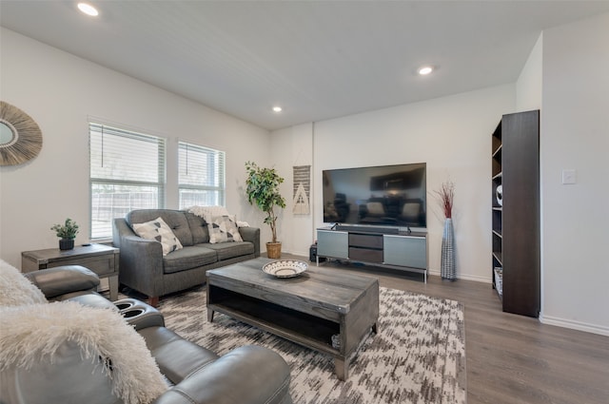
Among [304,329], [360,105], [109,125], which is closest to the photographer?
[304,329]

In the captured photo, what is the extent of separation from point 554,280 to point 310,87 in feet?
10.3

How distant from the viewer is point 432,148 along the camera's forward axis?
3.59 m

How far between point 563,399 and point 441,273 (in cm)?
209

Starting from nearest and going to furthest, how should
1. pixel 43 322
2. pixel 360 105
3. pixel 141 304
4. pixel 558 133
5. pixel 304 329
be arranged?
1. pixel 43 322
2. pixel 141 304
3. pixel 304 329
4. pixel 558 133
5. pixel 360 105

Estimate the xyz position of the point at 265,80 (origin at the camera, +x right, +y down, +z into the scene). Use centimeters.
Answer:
(-47, -148, 306)

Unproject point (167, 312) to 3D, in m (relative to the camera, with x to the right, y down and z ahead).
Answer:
(-1.26, 1.02, 2.33)

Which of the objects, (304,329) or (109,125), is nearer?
(304,329)

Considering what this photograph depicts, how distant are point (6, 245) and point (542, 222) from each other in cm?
464

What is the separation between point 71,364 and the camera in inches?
18.8

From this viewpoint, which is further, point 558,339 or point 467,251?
point 467,251

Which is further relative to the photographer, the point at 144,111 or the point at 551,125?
the point at 144,111

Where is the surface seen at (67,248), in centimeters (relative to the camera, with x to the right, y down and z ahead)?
(-218, 43, 231)

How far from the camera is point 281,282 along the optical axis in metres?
1.84

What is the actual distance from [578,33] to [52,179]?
4847mm

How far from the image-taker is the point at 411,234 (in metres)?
3.42

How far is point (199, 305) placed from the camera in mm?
2477

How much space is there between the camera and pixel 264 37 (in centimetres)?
227

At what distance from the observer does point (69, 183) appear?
2.57m

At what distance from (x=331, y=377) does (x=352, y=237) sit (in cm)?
236

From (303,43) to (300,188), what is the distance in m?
2.75

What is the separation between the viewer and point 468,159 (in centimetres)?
333

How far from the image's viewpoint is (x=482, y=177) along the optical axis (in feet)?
10.6
